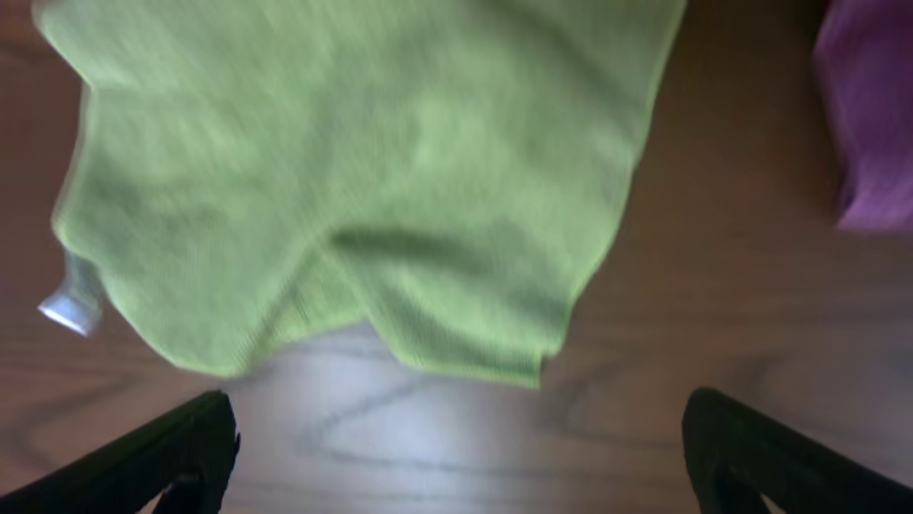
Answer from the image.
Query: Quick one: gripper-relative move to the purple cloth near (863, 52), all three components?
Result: 6.9 inches to the right, 2.7 inches up and 5.7 inches forward in the gripper frame.
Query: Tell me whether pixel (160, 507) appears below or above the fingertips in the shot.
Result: In the shot, pixel (160, 507) is below the fingertips.
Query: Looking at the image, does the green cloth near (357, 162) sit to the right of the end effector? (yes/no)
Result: No
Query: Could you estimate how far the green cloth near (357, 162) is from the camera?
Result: It's 9.4 inches away.
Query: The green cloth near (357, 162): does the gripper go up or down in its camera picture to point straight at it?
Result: I'd say up.
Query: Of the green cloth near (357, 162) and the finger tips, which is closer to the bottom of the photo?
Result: The finger tips are nearer the bottom of the photo than the green cloth near (357, 162).
